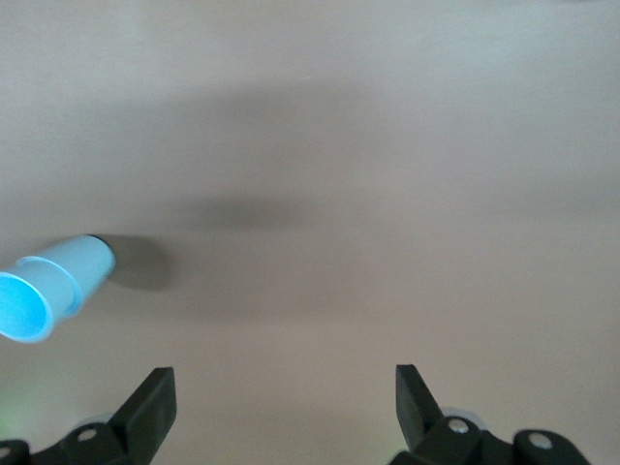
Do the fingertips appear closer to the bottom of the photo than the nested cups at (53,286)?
Yes.
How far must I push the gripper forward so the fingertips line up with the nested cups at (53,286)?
21.4 centimeters.
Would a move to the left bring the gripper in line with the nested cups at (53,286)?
Yes.
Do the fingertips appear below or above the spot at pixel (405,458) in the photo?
Above.
